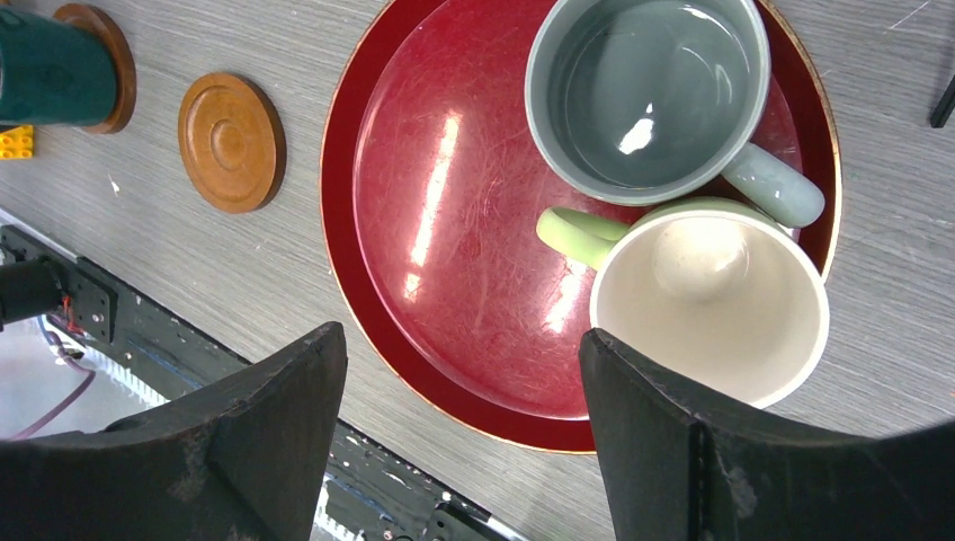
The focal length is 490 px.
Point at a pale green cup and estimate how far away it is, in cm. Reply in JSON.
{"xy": [707, 293], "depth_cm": 27.0}
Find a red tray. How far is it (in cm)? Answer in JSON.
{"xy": [465, 298], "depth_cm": 34.1}
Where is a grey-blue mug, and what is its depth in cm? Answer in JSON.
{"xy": [648, 79], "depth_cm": 25.3}
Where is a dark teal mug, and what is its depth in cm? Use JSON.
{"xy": [57, 73], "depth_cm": 38.7}
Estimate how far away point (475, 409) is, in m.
0.346
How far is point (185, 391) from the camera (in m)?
0.509
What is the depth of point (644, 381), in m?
0.097
